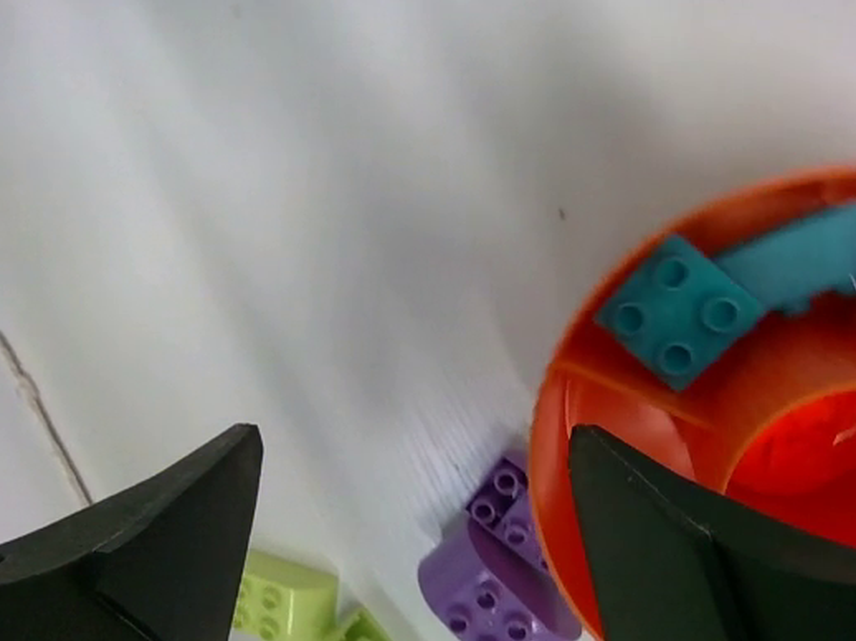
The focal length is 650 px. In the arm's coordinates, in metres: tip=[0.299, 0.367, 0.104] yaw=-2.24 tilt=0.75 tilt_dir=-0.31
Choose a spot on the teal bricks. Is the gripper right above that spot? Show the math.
Teal bricks: pixel (744, 288)
Going straight down, the gripper lands at: (510, 351)
Offset right in the picture ≈ 0.076 m
Offset up in the picture ≈ 0.032 m
Picture right, in the arm's axes = (cos(yaw), sin(yaw)) = (cos(-2.24), sin(-2.24)) = (-0.620, -0.784)
Picture up, in the arm's axes = (-sin(yaw), cos(yaw)) = (0.784, -0.620)
Move = offset right × picture right + offset up × picture up = 0.076 × (-0.620, -0.784) + 0.032 × (0.784, -0.620) = (-0.022, -0.079) m
Goal = tip + move = (0.299, 0.367) + (-0.022, -0.079) = (0.277, 0.288) m
Distance to move = √((-0.022)² + (-0.079)²) = 0.082 m
Lined up (within 0.02 m)? 0.082 ≥ 0.02, so no
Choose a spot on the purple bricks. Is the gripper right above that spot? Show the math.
Purple bricks: pixel (504, 575)
Going straight down, the gripper lands at: (510, 351)
Offset right in the picture ≈ 0.005 m
Offset up in the picture ≈ -0.082 m
Picture right, in the arm's axes = (cos(yaw), sin(yaw)) = (cos(-2.24), sin(-2.24)) = (-0.620, -0.784)
Picture up, in the arm's axes = (-sin(yaw), cos(yaw)) = (0.784, -0.620)
Move = offset right × picture right + offset up × picture up = 0.005 × (-0.620, -0.784) + (-0.082) × (0.784, -0.620) = (-0.067, 0.047) m
Goal = tip + move = (0.299, 0.367) + (-0.067, 0.047) = (0.232, 0.414) m
Distance to move = √((-0.067)² + 0.047²) = 0.082 m
Lined up (within 0.02 m)? 0.082 ≥ 0.02, so no
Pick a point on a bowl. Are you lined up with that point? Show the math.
Bowl: pixel (549, 470)
Going straight down, the gripper lands at: (510, 351)
Offset right in the picture ≈ 0.027 m
Offset up in the picture ≈ -0.018 m
Picture right, in the arm's axes = (cos(yaw), sin(yaw)) = (cos(-2.24), sin(-2.24)) = (-0.620, -0.784)
Picture up, in the arm's axes = (-sin(yaw), cos(yaw)) = (0.784, -0.620)
Move = offset right × picture right + offset up × picture up = 0.027 × (-0.620, -0.784) + (-0.018) × (0.784, -0.620) = (-0.031, -0.010) m
Goal = tip + move = (0.299, 0.367) + (-0.031, -0.010) = (0.268, 0.357) m
Distance to move = √((-0.031)² + (-0.010)²) = 0.033 m
Lined up (within 0.02 m)? 0.033 ≥ 0.02, so no
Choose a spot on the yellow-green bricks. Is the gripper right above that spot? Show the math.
Yellow-green bricks: pixel (332, 636)
Going straight down, the gripper lands at: (510, 351)
Offset right in the picture ≈ -0.073 m
Offset up in the picture ≈ -0.130 m
Picture right, in the arm's axes = (cos(yaw), sin(yaw)) = (cos(-2.24), sin(-2.24)) = (-0.620, -0.784)
Picture up, in the arm's axes = (-sin(yaw), cos(yaw)) = (0.784, -0.620)
Move = offset right × picture right + offset up × picture up = -0.073 × (-0.620, -0.784) + (-0.130) × (0.784, -0.620) = (-0.057, 0.138) m
Goal = tip + move = (0.299, 0.367) + (-0.057, 0.138) = (0.242, 0.505) m
Distance to move = √((-0.057)² + 0.138²) = 0.149 m
Lined up (within 0.02 m)? 0.149 ≥ 0.02, so no
